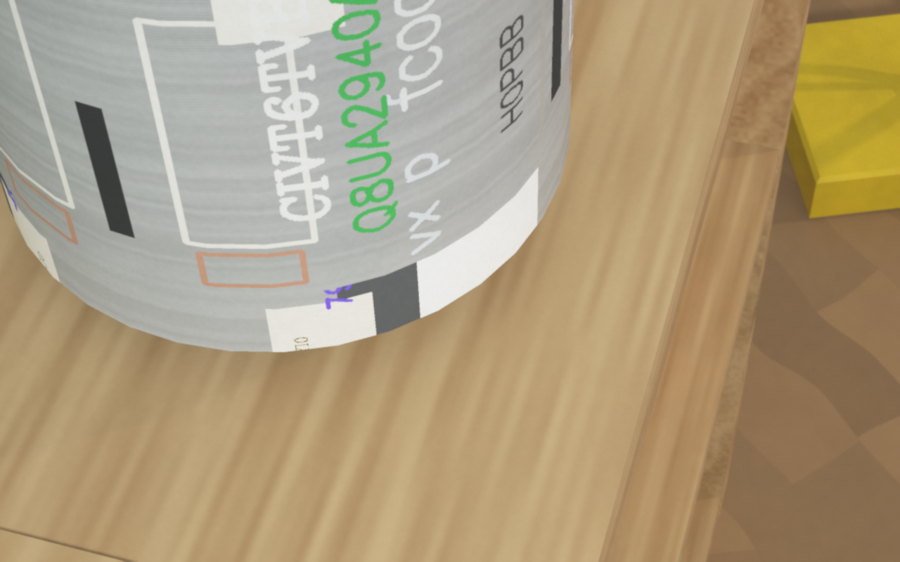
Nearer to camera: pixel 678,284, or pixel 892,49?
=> pixel 678,284
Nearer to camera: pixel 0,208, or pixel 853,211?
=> pixel 0,208
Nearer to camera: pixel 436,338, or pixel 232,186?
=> pixel 232,186
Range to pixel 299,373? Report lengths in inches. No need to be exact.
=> 10
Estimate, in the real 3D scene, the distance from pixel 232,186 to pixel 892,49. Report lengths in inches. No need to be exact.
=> 26
